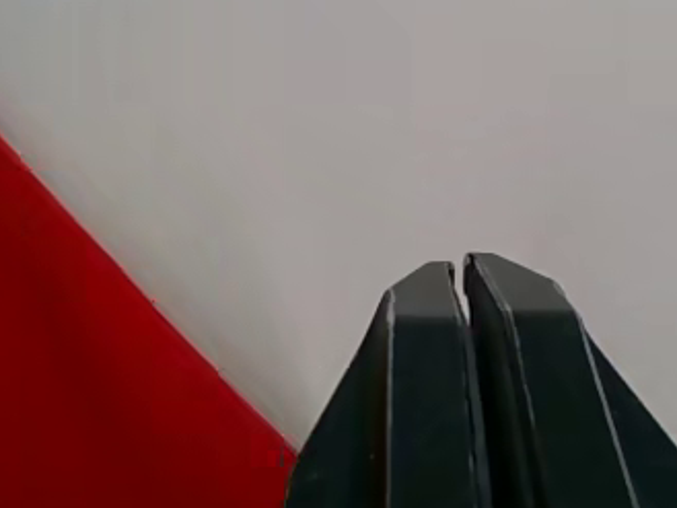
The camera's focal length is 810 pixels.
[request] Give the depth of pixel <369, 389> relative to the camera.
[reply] About 2.8 inches.
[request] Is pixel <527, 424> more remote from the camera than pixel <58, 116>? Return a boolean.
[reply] False
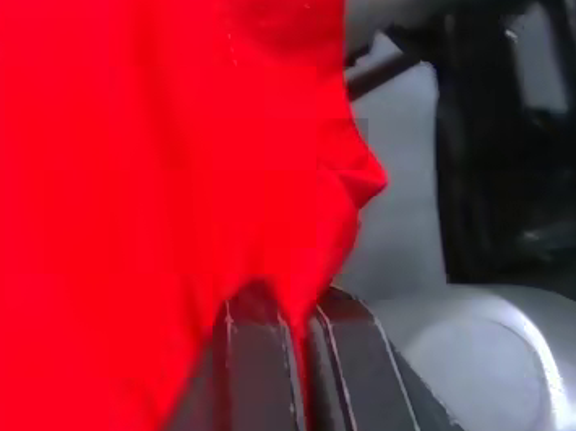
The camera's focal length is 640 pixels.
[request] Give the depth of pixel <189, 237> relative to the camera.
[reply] About 4.2 inches.
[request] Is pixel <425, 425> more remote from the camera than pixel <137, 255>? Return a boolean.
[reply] False
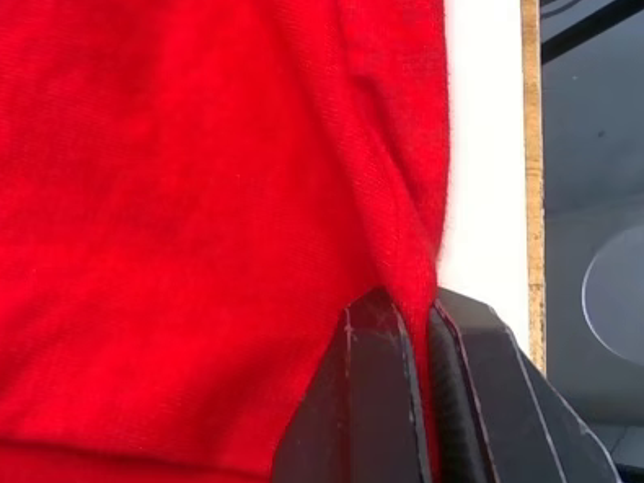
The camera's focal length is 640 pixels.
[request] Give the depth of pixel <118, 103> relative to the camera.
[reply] About 4.4 inches.
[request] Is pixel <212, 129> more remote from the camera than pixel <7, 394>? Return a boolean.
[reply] True
